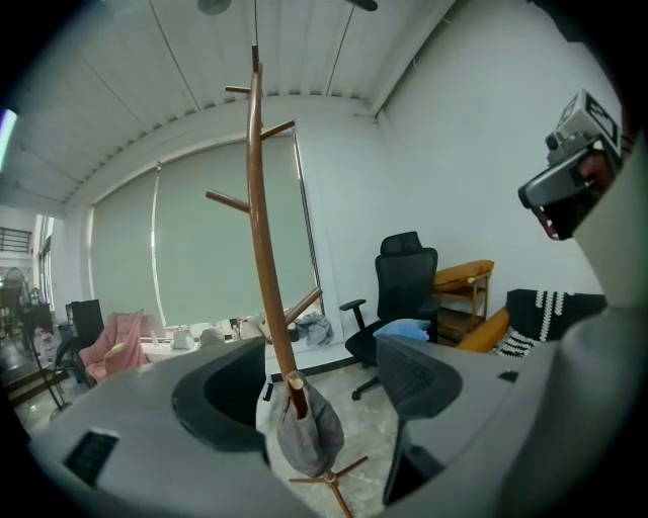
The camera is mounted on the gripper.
**Question:** Depth reading at the surface at (341, 245), in meters? Leave out the unit.
**Answer:** 1.39

**Question:** What's nearer the camera in this picture, the surface at (455, 209) or the surface at (406, 217)?
**Answer:** surface at (455, 209)

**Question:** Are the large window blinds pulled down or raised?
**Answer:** Pulled down

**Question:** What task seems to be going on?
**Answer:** The gripper seems to be hanging a grey cloth item on the wooden stand or taking it off.

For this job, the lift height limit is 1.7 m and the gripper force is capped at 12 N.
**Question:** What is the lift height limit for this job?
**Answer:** 1.7 m

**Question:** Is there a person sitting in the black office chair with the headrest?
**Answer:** No, it's unoccupied.

**Question:** Does the surface at (251, 303) appear deeper in the image than the coat stand seen at (258, 223)?
**Answer:** Yep.

